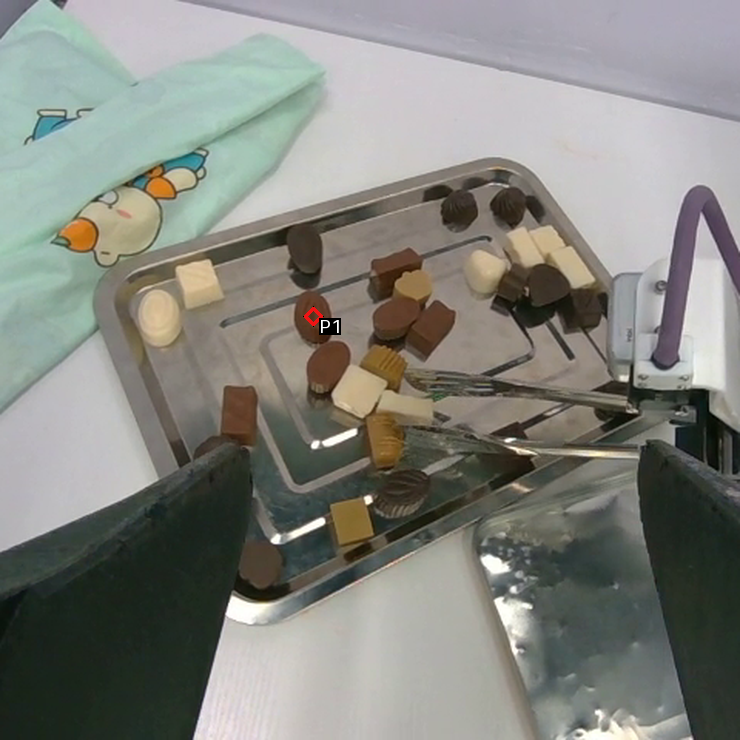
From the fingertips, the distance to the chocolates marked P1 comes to 0.313 m.
